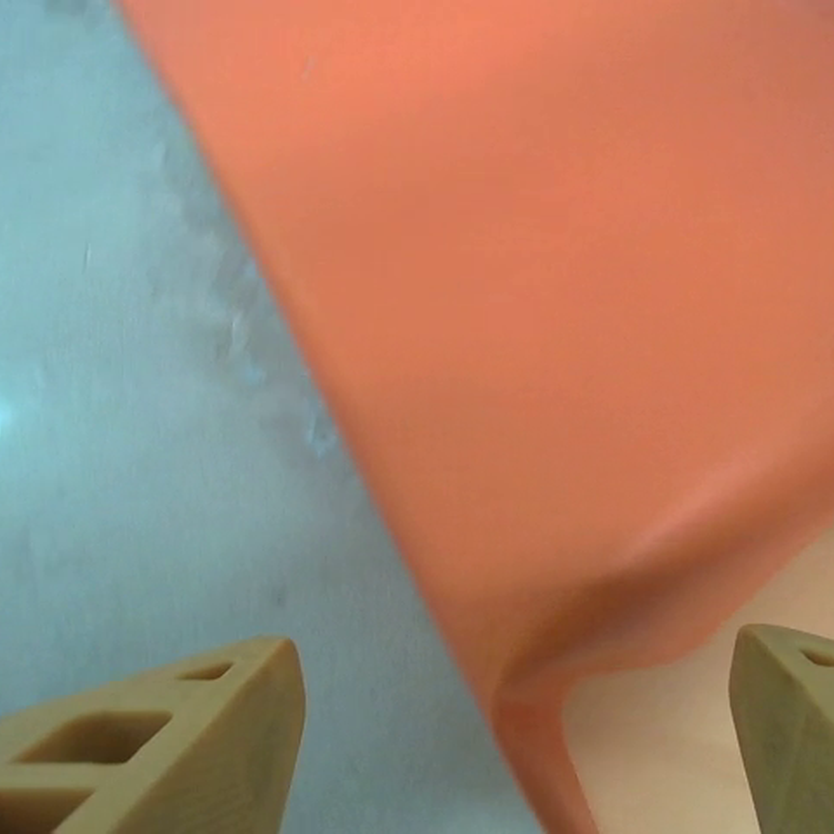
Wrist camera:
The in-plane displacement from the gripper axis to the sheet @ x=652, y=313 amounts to 1.0 in to the right and 1.3 in up.
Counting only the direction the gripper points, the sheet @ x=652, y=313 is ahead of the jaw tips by 2.1 in.
